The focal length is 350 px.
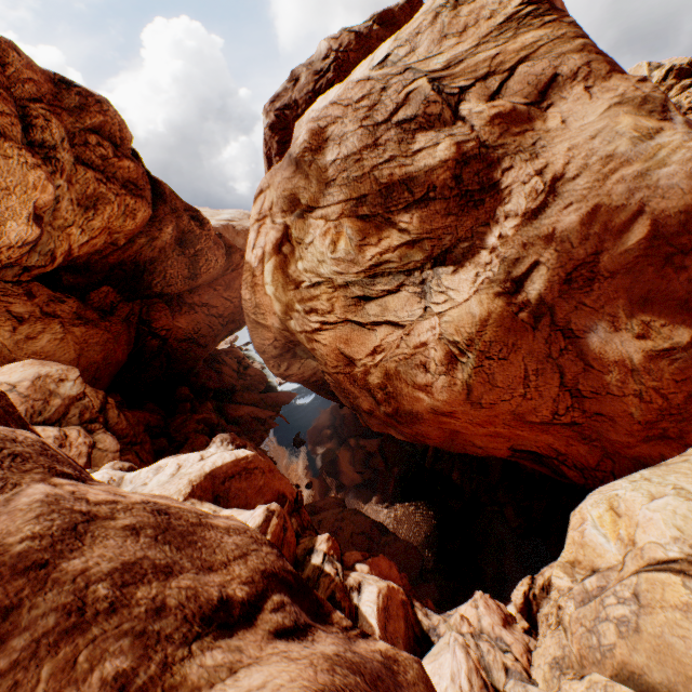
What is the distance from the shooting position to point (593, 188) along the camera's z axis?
1297cm

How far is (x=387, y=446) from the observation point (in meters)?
37.9

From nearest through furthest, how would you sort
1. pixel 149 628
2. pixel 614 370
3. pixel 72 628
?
pixel 72 628 → pixel 149 628 → pixel 614 370

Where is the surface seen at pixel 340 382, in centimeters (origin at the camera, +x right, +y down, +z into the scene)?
(-33, 203, 1944)

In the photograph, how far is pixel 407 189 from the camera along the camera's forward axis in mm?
16281

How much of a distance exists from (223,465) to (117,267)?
2578 cm

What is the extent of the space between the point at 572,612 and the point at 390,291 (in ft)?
42.6

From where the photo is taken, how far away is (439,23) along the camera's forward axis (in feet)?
64.4

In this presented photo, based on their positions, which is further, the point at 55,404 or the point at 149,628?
the point at 55,404

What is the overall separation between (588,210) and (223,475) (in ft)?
53.7

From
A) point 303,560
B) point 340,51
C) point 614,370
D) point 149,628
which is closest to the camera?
point 149,628

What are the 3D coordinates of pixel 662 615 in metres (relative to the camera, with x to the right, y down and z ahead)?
(6.36, 5.42, 6.96)

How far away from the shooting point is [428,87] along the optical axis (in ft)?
55.8

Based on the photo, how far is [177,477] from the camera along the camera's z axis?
11.0 metres

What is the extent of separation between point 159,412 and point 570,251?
38.2 metres

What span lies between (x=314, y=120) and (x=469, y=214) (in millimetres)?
10300

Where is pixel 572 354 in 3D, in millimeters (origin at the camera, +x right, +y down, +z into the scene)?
(9038, 324, 13805)

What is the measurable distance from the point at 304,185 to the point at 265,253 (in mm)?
4447

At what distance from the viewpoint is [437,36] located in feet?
64.1

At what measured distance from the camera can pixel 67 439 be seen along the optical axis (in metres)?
17.6

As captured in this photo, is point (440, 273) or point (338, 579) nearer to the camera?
point (338, 579)

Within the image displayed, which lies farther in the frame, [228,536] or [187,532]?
[228,536]

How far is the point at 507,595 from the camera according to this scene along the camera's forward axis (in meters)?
22.6
